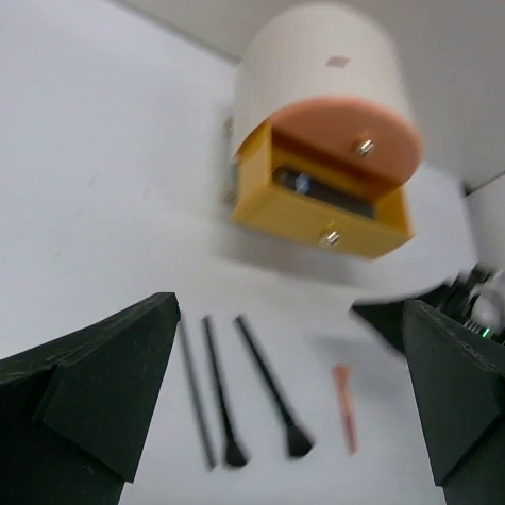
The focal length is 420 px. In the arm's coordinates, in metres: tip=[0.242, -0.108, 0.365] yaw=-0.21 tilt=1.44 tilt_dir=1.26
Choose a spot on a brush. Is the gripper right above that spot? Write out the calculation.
Brush: pixel (270, 388)
Where the gripper would land: (83, 422)
Error right in the image ≈ 0.202 m
Error up in the image ≈ 0.058 m
Image right, in the arm's axes = (cos(yaw), sin(yaw)) = (cos(-0.21), sin(-0.21)) = (0.978, -0.208)
Image up, in the arm's axes = (-sin(yaw), cos(yaw)) = (0.208, 0.978)
Move = error right * image right + error up * image up = 0.202 * (0.978, -0.208) + 0.058 * (0.208, 0.978) = (0.210, 0.015) m
Goal = tip + move = (0.242, -0.108) + (0.210, 0.015) = (0.452, -0.093) m
Length of the move = sqrt(0.210^2 + 0.015^2) = 0.211 m
Lined up (within 0.02 m)? 0.211 >= 0.02, so no
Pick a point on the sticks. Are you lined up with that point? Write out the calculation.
Sticks: pixel (220, 394)
Where the gripper would land: (83, 422)
Error right in the image ≈ 0.136 m
Error up in the image ≈ 0.042 m
Image right, in the arm's axes = (cos(yaw), sin(yaw)) = (cos(-0.21), sin(-0.21)) = (0.978, -0.208)
Image up, in the arm's axes = (-sin(yaw), cos(yaw)) = (0.208, 0.978)
Move = error right * image right + error up * image up = 0.136 * (0.978, -0.208) + 0.042 * (0.208, 0.978) = (0.142, 0.013) m
Goal = tip + move = (0.242, -0.108) + (0.142, 0.013) = (0.384, -0.095) m
Length of the move = sqrt(0.142^2 + 0.013^2) = 0.143 m
Lined up (within 0.02 m)? 0.143 >= 0.02, so no
